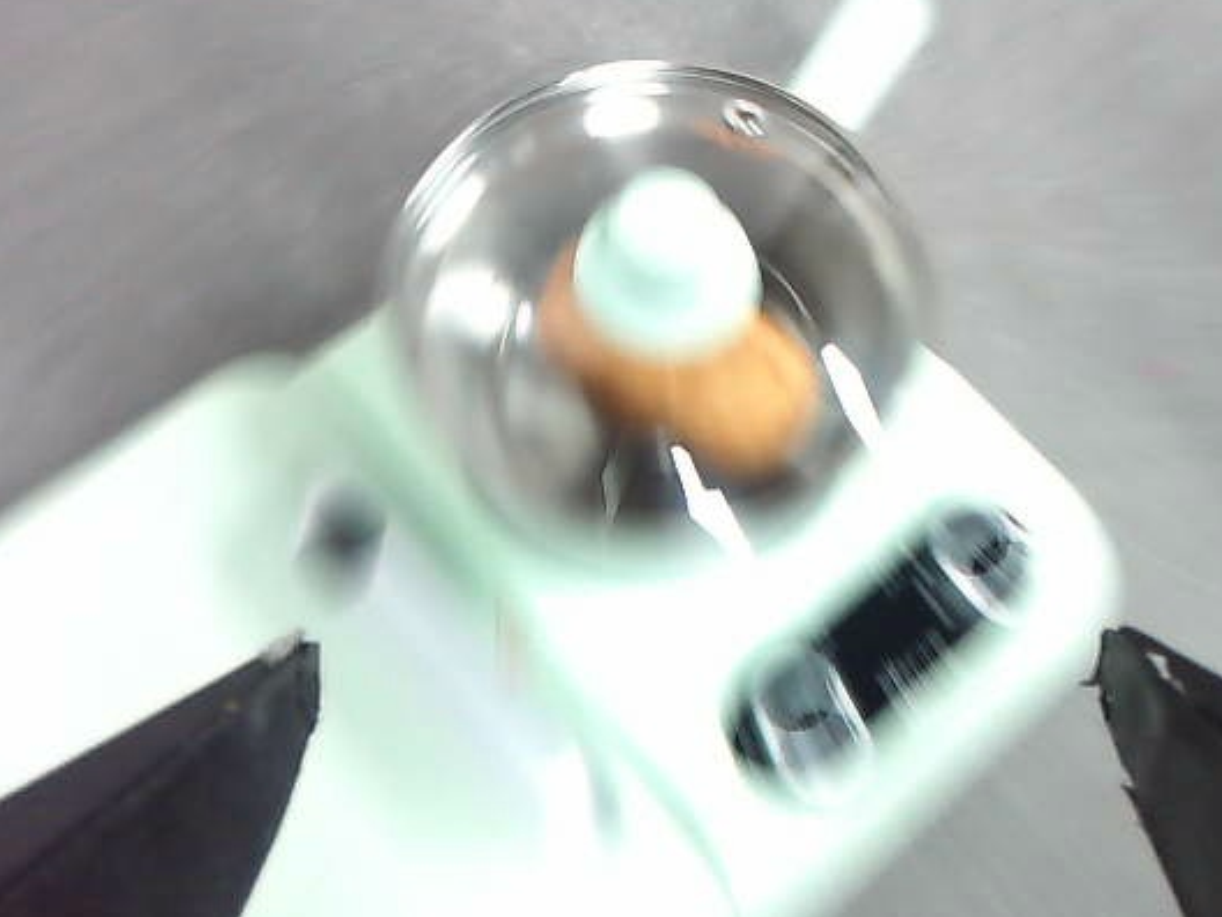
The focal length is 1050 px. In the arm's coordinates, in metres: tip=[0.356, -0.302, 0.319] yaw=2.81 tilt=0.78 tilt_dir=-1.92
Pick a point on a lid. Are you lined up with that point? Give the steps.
Lid: pixel (656, 272)
Going straight down, the gripper lands at: (701, 804)
Gap right in the picture ≈ -0.013 m
Gap up in the picture ≈ 0.118 m
Picture right, in the arm's axes = (cos(yaw), sin(yaw)) = (cos(2.81), sin(2.81)) = (-0.946, 0.326)
Picture up, in the arm's axes = (-sin(yaw), cos(yaw)) = (-0.326, -0.946)
Move = gap right * picture right + gap up * picture up = -0.013 * (-0.946, 0.326) + 0.118 * (-0.326, -0.946) = (-0.026, -0.116) m
Goal = tip + move = (0.356, -0.302) + (-0.026, -0.116) = (0.330, -0.418) m
Distance to move = sqrt((-0.026)^2 + (-0.116)^2) = 0.119 m
Lined up (within 0.02 m)? 0.119 >= 0.02, so no
